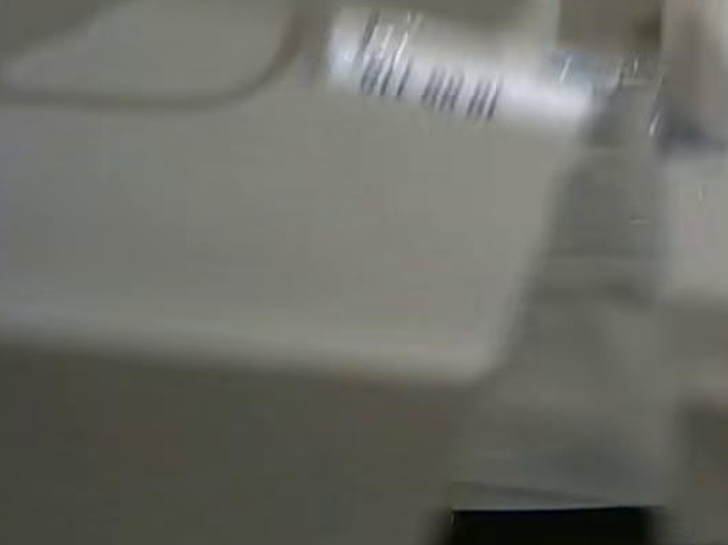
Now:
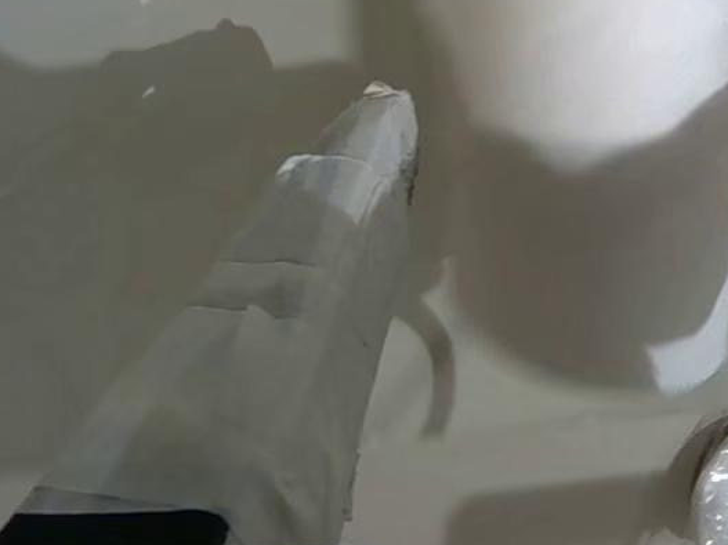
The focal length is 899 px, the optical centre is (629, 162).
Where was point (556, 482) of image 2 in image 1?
[700, 283]
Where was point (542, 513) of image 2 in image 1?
[681, 311]
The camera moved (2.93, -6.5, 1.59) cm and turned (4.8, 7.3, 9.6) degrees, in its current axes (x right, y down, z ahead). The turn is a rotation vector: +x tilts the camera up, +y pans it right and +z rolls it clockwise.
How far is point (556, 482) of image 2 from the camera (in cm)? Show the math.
Same point in image 1: (700, 283)
Lens distortion: small
Without the rotation = (700, 283) rotated by (-4.8, -7.3, -9.6) degrees = (612, 356)
Disparity in y = 356 - 482 = -126 px
Pixels from centre = 356 - 162 = 194 px
Depth = (focal length * move down - pixels from centre * move ahead) / disparity = (899 * (-6.5) - 194 * 1.59) / (-126) = (-5843.5 - 308.46) / (-126) = -6151.96 / (-126) = 48.8 cm
